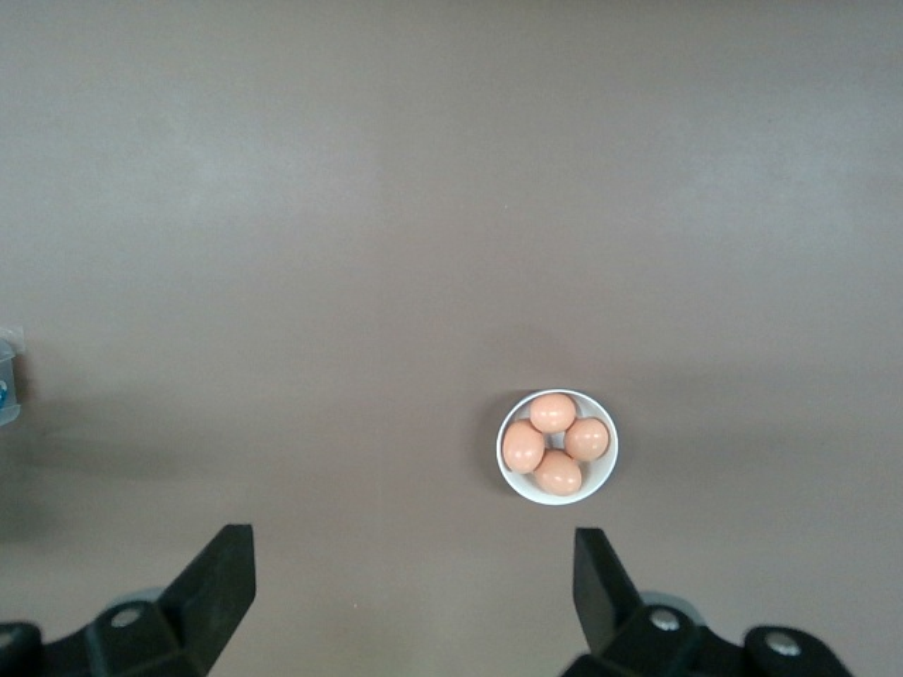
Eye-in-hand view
(1) Relative to the egg at <559, 476>, where is the bowl at <597, 471> along the camera's left/right, up/down and forward/back axes? Round it.
Solution: 4 centimetres to the right / 0 centimetres up / 2 centimetres forward
(2) Is the width of the egg shorter than 7 centimetres?
Solution: Yes
